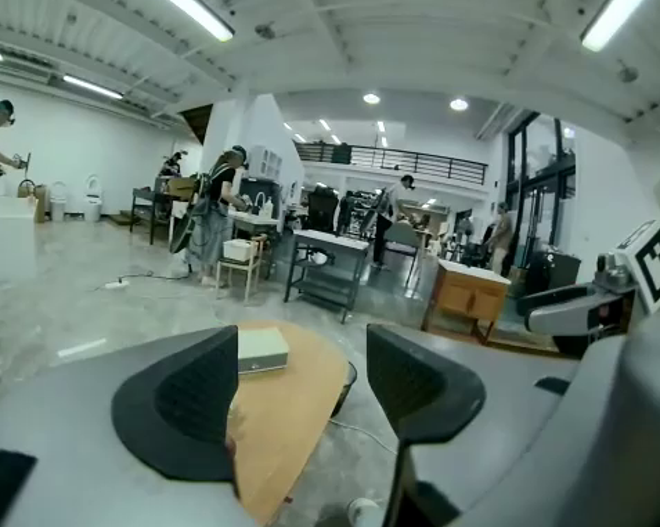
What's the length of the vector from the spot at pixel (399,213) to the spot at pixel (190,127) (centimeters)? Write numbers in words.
four hundred sixty-six centimetres
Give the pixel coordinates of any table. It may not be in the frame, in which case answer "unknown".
(287,411)
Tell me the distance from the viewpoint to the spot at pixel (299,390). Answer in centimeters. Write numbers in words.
sixty-three centimetres
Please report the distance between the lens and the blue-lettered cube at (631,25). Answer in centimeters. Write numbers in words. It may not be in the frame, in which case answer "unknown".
unknown
